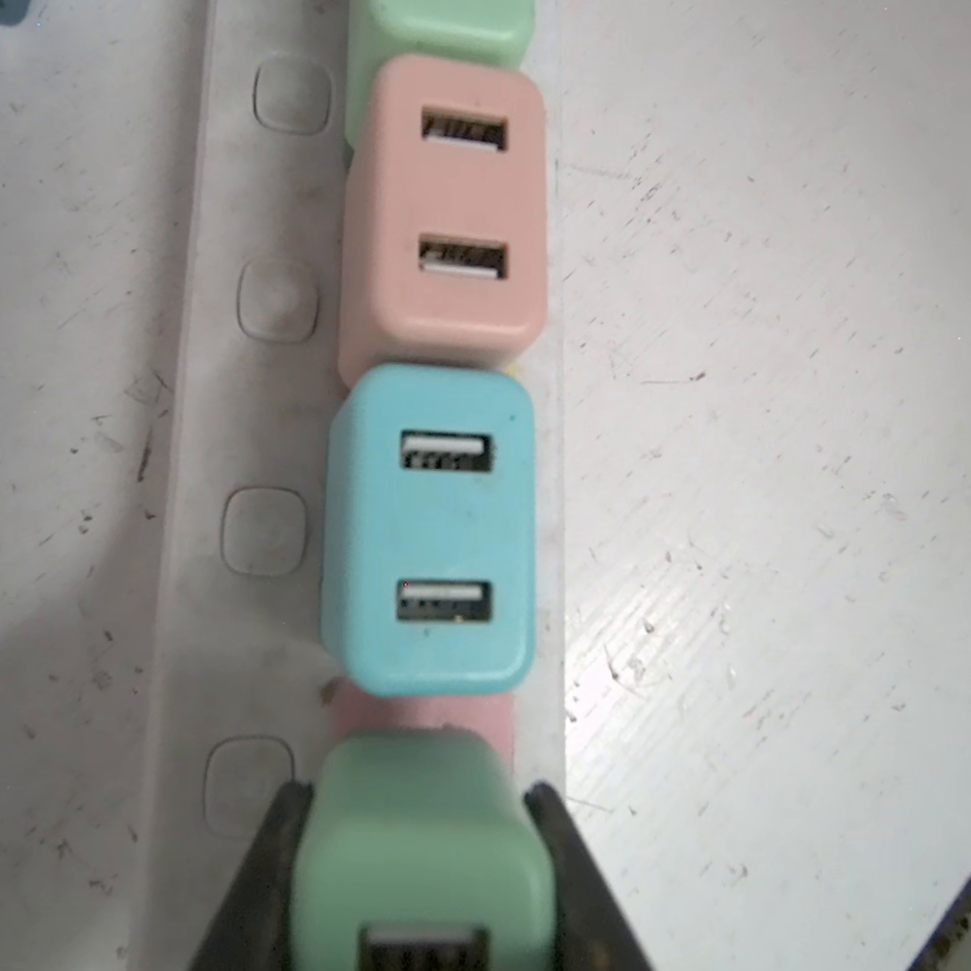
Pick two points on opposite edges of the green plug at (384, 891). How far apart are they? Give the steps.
Real size ≈ 2.7 cm
Endpoints: (289, 891), (555, 891)
Apparent size = 555 - 289 = 266 px
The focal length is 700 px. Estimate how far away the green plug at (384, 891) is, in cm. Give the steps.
Distance from the camera = focal length * real size / apparent size = 700 * 2.7 / 266 = 7.1 cm
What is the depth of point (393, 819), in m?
0.071
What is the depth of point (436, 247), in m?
0.098
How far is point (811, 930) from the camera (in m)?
0.167
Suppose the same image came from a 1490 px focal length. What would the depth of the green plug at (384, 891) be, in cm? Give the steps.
Distance from the camera = focal length * real size / apparent size = 1490 * 2.7 / 266 = 15.1 cm
